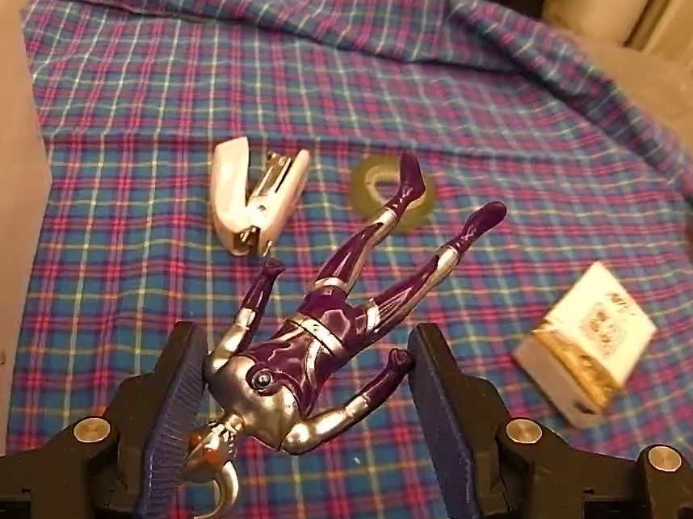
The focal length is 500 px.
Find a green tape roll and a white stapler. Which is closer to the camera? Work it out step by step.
Green tape roll: pixel (375, 178), depth ≈ 27.5 cm
White stapler: pixel (249, 222), depth ≈ 21.8 cm
Depths: 21.8 < 27.5
Answer: white stapler
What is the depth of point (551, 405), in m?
0.201
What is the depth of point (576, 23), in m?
1.553
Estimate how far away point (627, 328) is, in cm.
20.8
